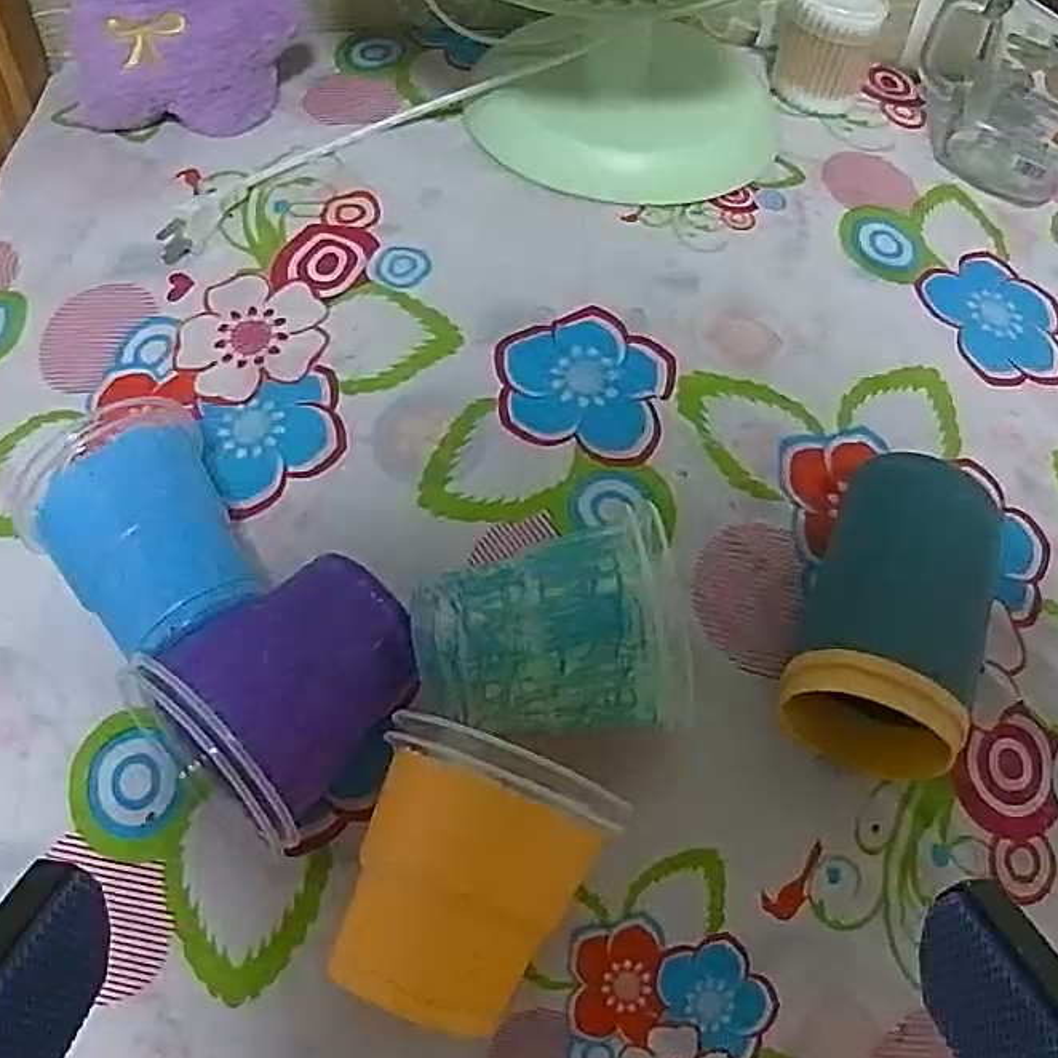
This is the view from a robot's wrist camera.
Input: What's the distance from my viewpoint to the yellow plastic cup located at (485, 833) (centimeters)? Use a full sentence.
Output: The yellow plastic cup located at (485, 833) appears at a camera distance of 25.8 centimeters.
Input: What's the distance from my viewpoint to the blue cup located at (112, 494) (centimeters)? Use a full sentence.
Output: The blue cup located at (112, 494) appears at a camera distance of 30.7 centimeters.
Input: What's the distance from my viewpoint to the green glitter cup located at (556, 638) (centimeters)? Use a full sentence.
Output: The green glitter cup located at (556, 638) appears at a camera distance of 28.9 centimeters.
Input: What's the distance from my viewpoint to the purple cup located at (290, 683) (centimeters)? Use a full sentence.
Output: The purple cup located at (290, 683) appears at a camera distance of 28.2 centimeters.
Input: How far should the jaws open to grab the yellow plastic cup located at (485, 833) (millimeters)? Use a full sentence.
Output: The yellow plastic cup located at (485, 833) is approximately 59 millimeters in width.
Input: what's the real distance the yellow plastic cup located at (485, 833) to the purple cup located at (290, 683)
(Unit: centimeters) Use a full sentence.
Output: As the crow flies, the yellow plastic cup located at (485, 833) to the purple cup located at (290, 683) is 7.3 centimeters.
